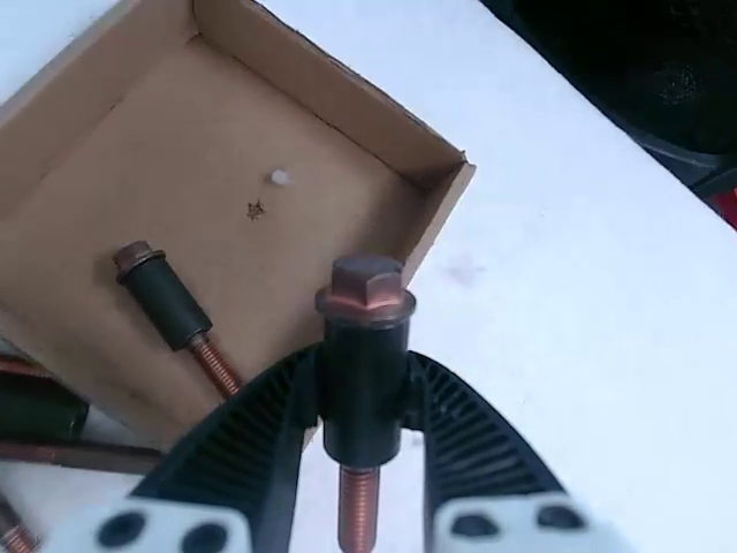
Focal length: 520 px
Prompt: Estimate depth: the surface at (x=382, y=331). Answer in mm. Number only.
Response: 109

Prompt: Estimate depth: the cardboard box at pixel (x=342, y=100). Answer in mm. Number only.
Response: 248

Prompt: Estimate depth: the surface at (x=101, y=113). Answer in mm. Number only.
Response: 233

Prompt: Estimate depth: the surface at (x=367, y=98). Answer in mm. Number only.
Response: 238

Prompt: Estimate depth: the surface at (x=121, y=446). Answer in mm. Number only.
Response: 200

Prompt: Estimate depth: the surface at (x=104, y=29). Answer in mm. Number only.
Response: 208

